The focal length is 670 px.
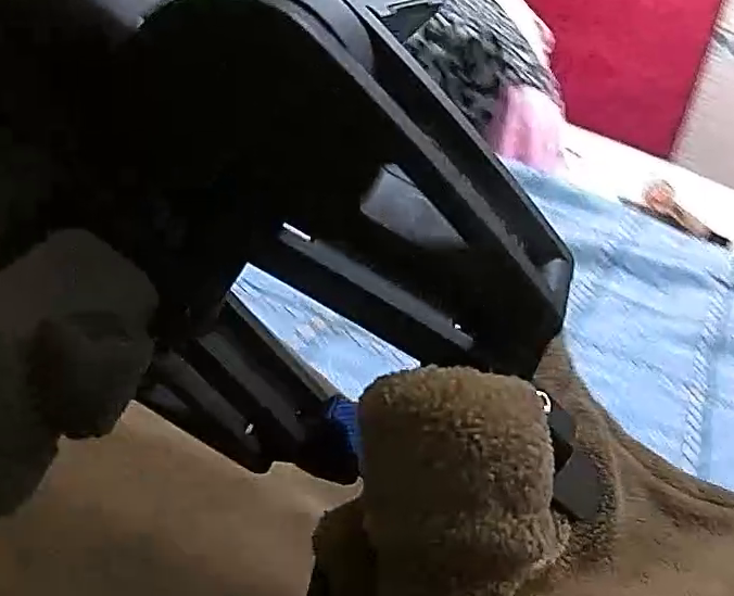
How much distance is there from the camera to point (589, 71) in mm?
3295

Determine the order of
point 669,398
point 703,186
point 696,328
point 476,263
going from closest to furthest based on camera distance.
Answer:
point 476,263 < point 669,398 < point 696,328 < point 703,186

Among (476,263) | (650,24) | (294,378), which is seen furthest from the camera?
(650,24)

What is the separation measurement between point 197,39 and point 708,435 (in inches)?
18.39

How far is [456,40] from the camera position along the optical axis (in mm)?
1185

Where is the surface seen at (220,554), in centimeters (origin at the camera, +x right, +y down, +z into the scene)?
(-6.4, 10.9, 27.1)

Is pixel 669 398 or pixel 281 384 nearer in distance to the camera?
pixel 281 384

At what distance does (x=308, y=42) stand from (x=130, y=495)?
0.798 ft

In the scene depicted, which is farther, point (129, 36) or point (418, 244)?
point (418, 244)

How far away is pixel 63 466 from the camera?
11.58 inches

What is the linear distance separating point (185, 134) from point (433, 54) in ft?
3.787

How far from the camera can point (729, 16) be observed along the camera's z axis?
10.457 feet

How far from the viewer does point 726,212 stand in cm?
207.4

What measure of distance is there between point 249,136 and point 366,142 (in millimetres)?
22

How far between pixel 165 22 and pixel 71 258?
0.050 metres

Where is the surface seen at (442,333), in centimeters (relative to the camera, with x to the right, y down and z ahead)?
(1.7, 0.8, 15.5)

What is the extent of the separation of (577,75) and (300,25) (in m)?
3.585

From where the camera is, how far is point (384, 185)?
0.444ft

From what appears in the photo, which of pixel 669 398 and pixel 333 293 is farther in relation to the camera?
pixel 669 398

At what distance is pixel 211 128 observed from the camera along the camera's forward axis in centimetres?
12.5

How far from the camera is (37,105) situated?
120 millimetres

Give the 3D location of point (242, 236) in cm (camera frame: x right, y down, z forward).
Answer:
(-2.7, -1.4, 14.3)

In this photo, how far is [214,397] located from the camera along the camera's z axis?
201mm
